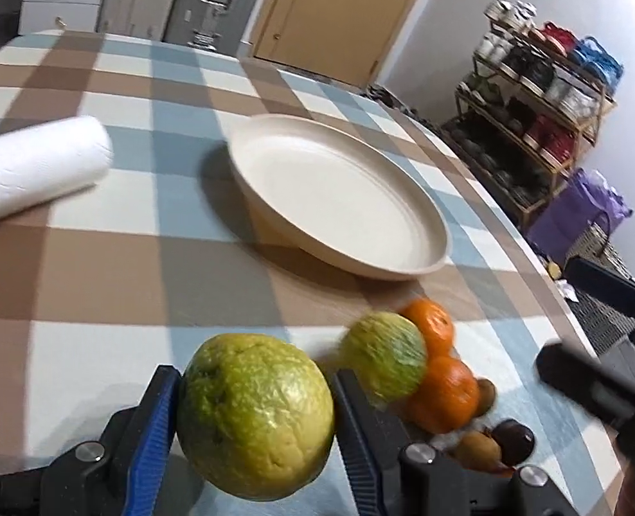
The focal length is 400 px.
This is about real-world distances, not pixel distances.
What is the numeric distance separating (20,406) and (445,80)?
2.78 metres

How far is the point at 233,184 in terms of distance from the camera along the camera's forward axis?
0.32m

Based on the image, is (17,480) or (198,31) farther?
(198,31)

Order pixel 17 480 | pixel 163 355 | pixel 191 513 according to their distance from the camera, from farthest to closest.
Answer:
pixel 163 355 > pixel 191 513 > pixel 17 480

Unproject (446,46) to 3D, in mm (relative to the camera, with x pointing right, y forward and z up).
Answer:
(940, 2359, 1450)

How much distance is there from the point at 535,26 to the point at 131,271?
2337 mm

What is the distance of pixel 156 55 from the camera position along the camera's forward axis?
0.48 metres

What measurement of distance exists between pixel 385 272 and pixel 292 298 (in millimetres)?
68

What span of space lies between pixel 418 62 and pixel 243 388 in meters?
2.97

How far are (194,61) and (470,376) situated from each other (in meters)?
0.54

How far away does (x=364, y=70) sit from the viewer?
278.3 cm

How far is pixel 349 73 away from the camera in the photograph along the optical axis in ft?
9.05

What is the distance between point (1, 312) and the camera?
151 millimetres

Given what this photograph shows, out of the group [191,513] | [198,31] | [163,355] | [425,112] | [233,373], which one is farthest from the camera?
[425,112]

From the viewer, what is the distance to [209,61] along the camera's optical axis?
537 mm

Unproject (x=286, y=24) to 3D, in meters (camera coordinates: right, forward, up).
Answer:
(-0.152, 2.289, 1.552)

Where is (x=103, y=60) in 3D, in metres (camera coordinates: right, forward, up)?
(-0.263, 0.407, 0.260)

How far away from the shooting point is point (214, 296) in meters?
0.23

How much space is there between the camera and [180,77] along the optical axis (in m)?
0.45

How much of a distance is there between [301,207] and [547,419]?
0.972 ft

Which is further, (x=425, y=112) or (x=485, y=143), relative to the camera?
(x=425, y=112)

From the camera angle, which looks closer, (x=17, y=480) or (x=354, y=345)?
(x=17, y=480)

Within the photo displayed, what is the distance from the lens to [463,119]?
208.7 centimetres
